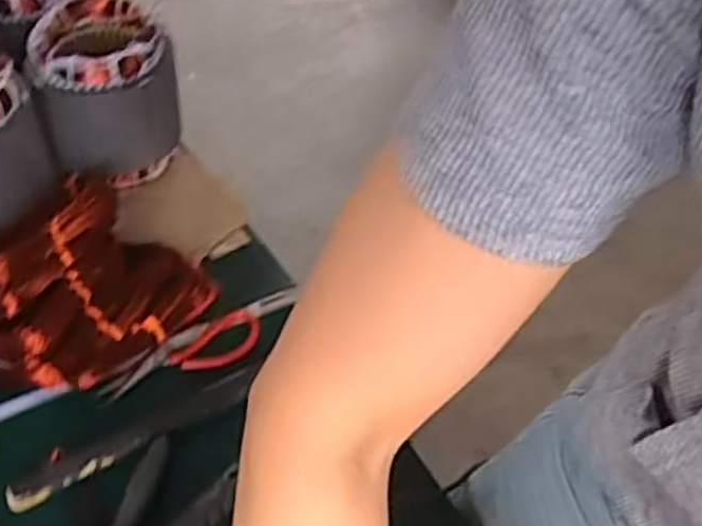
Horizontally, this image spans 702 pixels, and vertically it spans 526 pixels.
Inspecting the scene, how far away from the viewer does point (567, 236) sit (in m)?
0.259

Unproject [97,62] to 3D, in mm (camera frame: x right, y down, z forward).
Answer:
(-242, -194, 721)

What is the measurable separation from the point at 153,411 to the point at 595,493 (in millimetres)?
345

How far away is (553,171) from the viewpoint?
0.243 meters

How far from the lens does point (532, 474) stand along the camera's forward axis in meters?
0.506

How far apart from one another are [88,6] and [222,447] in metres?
0.471

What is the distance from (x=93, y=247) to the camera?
2.245 ft

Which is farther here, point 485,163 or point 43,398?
point 43,398

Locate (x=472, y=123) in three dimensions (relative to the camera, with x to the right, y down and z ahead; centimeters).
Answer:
(3.3, -4.0, 24.5)

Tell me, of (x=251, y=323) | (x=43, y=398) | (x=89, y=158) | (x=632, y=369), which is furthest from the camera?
(x=89, y=158)

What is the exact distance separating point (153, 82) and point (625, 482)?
56.0cm

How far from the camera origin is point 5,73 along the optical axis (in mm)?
697

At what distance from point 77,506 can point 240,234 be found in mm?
318

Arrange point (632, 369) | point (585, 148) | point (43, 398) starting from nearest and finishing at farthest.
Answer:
point (585, 148), point (632, 369), point (43, 398)

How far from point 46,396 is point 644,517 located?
1.508ft

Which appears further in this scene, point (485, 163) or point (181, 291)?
point (181, 291)

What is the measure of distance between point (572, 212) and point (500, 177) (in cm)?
2.4

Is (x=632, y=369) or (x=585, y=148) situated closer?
(x=585, y=148)

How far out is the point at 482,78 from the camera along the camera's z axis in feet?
0.779

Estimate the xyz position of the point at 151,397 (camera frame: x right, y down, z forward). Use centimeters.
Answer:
(-17.1, 11.6, 64.2)

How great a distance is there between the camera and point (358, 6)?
2.402 meters

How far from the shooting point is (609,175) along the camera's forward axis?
244 mm

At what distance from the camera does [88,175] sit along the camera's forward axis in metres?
0.774
